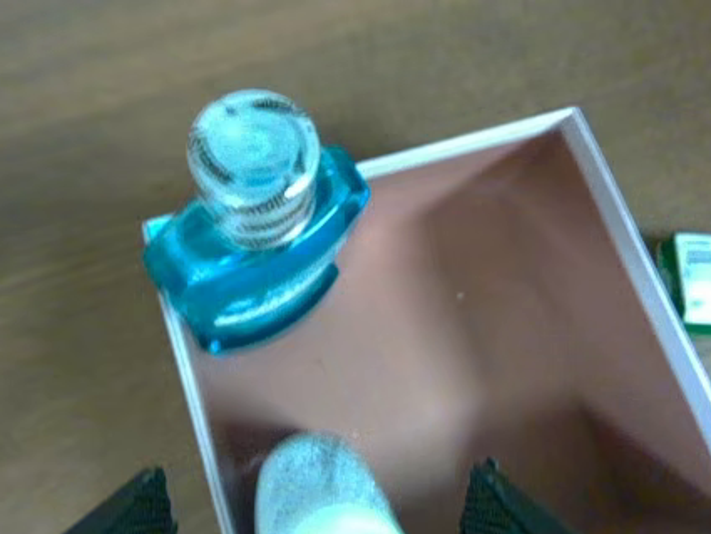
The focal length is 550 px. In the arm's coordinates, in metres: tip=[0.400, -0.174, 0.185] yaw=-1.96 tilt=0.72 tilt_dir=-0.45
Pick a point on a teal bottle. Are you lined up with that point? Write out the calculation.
Teal bottle: pixel (260, 221)
Where the gripper would land if lowered vertically: (298, 465)
Offset right in the image ≈ -0.014 m
Offset up in the image ≈ 0.063 m
Image right, in the arm's axes = (cos(yaw), sin(yaw)) = (cos(-1.96), sin(-1.96)) = (-0.379, -0.925)
Image up, in the arm's axes = (-sin(yaw), cos(yaw)) = (0.925, -0.379)
Move = offset right × image right + offset up × image up = -0.014 × (-0.379, -0.925) + 0.063 × (0.925, -0.379) = (0.064, -0.011) m
Goal = tip + move = (0.400, -0.174) + (0.064, -0.011) = (0.464, -0.185) m
Distance to move = √(0.064² + (-0.011)²) = 0.065 m
Lined up (within 0.02 m)? 0.065 ≥ 0.02, so no
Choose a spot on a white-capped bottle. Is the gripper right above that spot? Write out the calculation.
White-capped bottle: pixel (325, 533)
Where the gripper would land if lowered vertically: (298, 465)
Offset right in the image ≈ 0.006 m
Offset up in the image ≈ -0.016 m
Image right, in the arm's axes = (cos(yaw), sin(yaw)) = (cos(-1.96), sin(-1.96)) = (-0.379, -0.925)
Image up, in the arm's axes = (-sin(yaw), cos(yaw)) = (0.925, -0.379)
Move = offset right × image right + offset up × image up = 0.006 × (-0.379, -0.925) + (-0.016) × (0.925, -0.379) = (-0.017, 0.001) m
Goal = tip + move = (0.400, -0.174) + (-0.017, 0.001) = (0.383, -0.173) m
Distance to move = √((-0.017)² + 0.001²) = 0.017 m
Lined up (within 0.02 m)? 0.017 < 0.02, so yes
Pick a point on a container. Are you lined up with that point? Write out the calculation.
Container: pixel (656, 360)
Where the gripper would land if lowered vertically: (298, 465)
Offset right in the image ≈ 0.153 m
Offset up in the image ≈ 0.046 m
Image right, in the arm's axes = (cos(yaw), sin(yaw)) = (cos(-1.96), sin(-1.96)) = (-0.379, -0.925)
Image up, in the arm's axes = (-sin(yaw), cos(yaw)) = (0.925, -0.379)
Move = offset right × image right + offset up × image up = 0.153 × (-0.379, -0.925) + 0.046 × (0.925, -0.379) = (-0.015, -0.159) m
Goal = tip + move = (0.400, -0.174) + (-0.015, -0.159) = (0.385, -0.333) m
Distance to move = √((-0.015)² + (-0.159)²) = 0.160 m
Lined up (within 0.02 m)? 0.160 ≥ 0.02, so no
